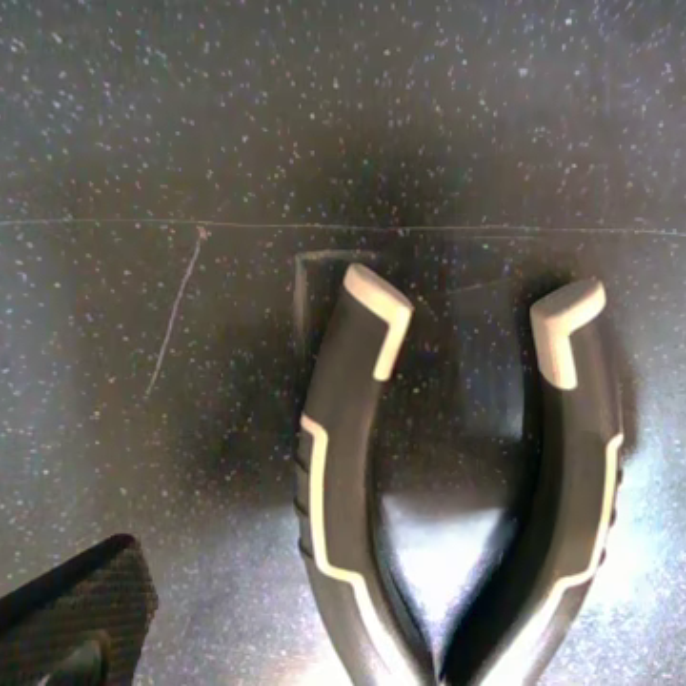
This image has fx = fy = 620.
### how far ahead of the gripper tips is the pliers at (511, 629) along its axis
0.8 cm

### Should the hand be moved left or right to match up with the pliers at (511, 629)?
right

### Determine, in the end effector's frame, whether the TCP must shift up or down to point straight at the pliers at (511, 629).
down

